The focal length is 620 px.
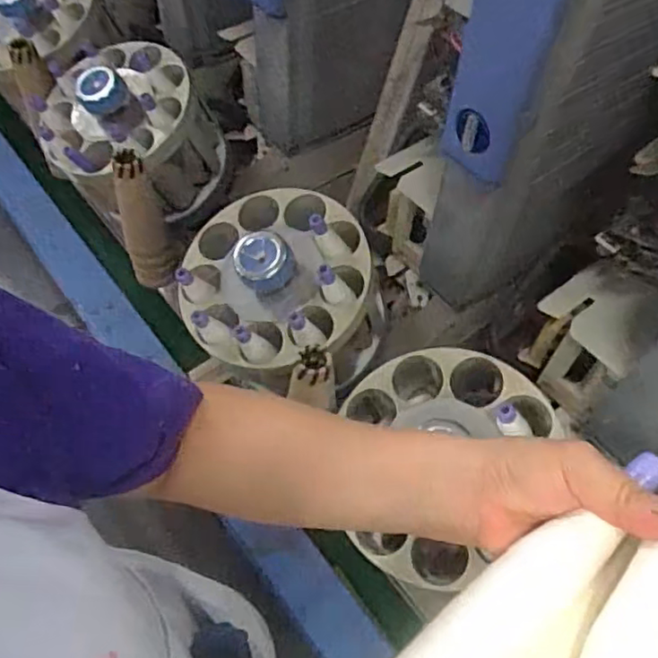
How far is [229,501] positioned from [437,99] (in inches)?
26.60

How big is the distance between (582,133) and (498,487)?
21.61 inches

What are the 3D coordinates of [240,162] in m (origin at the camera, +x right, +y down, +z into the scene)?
(-0.176, -0.332, 1.243)

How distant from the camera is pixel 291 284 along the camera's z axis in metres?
0.797

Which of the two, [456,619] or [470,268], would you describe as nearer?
[456,619]

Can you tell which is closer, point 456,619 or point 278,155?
point 456,619

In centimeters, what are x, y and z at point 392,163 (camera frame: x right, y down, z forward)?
(9.5, -24.7, 93.2)

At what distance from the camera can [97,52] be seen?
1.112 meters

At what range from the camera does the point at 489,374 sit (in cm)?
70.2

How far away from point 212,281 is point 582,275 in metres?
0.479

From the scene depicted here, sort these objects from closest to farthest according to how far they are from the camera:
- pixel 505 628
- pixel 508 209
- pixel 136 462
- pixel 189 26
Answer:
pixel 505 628 → pixel 136 462 → pixel 508 209 → pixel 189 26

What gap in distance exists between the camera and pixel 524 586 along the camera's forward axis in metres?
0.301

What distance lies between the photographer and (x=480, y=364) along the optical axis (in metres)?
0.704

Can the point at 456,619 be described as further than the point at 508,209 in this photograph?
No

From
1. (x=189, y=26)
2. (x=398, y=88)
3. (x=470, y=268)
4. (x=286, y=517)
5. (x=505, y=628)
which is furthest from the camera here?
(x=189, y=26)

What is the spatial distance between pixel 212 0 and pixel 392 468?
1.047 meters

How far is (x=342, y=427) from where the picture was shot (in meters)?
0.376

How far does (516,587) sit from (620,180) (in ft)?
2.145

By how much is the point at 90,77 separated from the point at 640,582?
101.1 cm

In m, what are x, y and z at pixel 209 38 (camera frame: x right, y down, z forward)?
(-0.232, -0.563, 1.207)

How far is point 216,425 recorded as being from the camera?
39.2 cm

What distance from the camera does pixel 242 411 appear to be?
1.286 feet

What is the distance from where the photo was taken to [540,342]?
0.879 m
